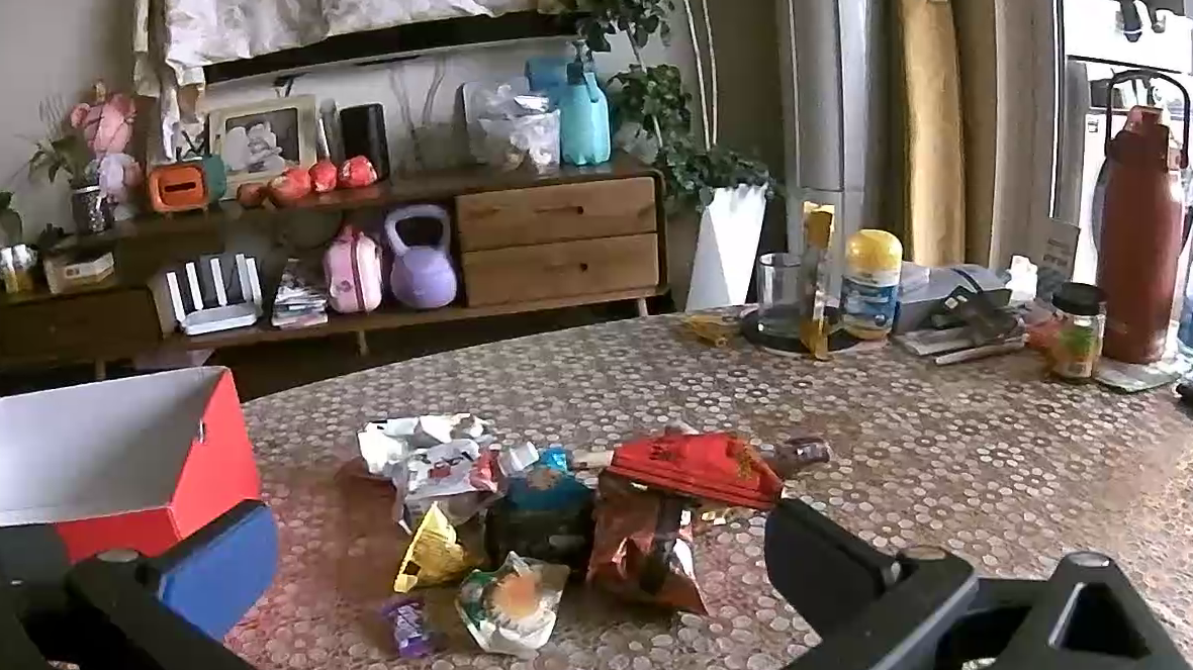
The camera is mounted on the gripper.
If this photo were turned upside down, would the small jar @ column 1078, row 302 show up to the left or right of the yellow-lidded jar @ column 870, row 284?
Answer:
left
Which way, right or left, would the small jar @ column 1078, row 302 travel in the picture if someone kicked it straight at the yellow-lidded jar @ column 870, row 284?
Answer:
left
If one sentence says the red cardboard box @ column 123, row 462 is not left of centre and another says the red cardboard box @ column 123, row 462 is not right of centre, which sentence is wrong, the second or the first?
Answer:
the first
